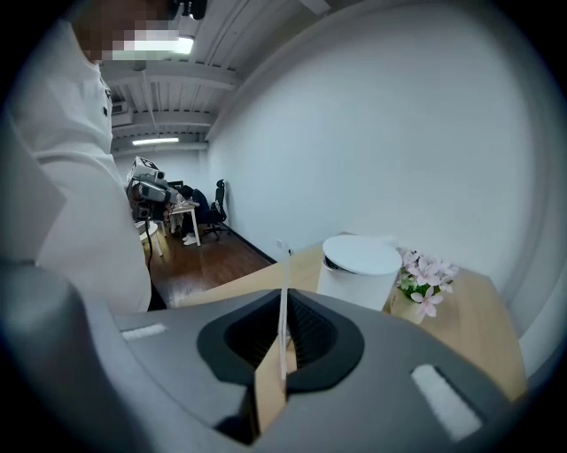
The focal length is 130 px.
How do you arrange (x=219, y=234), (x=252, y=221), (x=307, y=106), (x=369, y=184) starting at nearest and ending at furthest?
1. (x=369, y=184)
2. (x=307, y=106)
3. (x=252, y=221)
4. (x=219, y=234)

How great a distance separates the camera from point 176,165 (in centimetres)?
363.1

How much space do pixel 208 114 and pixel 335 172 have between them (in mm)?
4184

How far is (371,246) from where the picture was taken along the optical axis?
0.218 m

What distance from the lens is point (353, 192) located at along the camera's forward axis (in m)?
0.790

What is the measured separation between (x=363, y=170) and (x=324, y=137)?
388 mm

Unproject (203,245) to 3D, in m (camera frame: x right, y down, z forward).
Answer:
(-1.585, 0.424, 2.360)

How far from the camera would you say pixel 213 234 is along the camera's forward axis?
289.4cm

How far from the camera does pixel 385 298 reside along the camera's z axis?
0.546 ft

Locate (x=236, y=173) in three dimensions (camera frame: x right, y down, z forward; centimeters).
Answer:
(-81.3, -85.5, 213.3)

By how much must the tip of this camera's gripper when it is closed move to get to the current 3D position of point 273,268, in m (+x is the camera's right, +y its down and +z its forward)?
(-0.039, 0.128, 0.416)

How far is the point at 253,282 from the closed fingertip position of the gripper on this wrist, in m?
0.382

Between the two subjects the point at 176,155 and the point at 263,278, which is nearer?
the point at 263,278

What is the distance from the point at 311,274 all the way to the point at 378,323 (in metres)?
0.455

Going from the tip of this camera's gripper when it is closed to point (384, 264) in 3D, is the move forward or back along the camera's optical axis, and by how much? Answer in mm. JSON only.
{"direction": "forward", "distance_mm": 56}

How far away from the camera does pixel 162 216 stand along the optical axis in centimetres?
26.8

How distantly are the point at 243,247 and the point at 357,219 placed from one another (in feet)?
6.651

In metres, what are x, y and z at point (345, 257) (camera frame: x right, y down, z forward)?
(0.092, 0.050, 0.190)

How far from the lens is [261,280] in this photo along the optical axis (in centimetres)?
45.1

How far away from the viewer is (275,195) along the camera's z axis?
145.9cm

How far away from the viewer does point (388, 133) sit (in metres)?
0.518

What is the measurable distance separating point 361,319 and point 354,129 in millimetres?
964

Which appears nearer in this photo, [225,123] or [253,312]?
[253,312]

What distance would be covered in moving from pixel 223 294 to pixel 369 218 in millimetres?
832

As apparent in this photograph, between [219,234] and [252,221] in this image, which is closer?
[252,221]

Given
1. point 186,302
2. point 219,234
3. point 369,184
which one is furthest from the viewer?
point 219,234

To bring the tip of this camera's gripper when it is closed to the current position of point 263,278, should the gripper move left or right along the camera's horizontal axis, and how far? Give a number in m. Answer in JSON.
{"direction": "left", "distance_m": 0.070}
